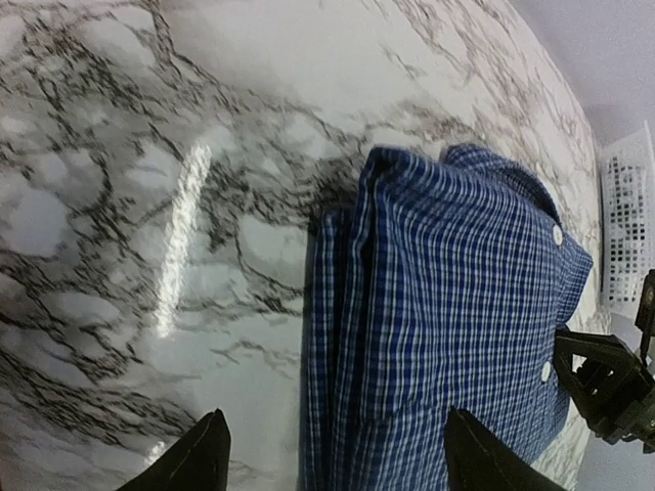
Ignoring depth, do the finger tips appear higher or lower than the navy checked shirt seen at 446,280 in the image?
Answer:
lower
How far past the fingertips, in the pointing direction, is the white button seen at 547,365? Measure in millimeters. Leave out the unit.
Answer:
104
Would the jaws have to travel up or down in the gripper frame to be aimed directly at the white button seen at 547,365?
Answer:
down
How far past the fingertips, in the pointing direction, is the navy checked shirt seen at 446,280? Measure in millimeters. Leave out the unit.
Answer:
74
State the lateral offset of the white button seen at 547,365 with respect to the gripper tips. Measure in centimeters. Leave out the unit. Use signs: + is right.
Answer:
16.4
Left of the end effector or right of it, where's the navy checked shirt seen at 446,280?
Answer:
right
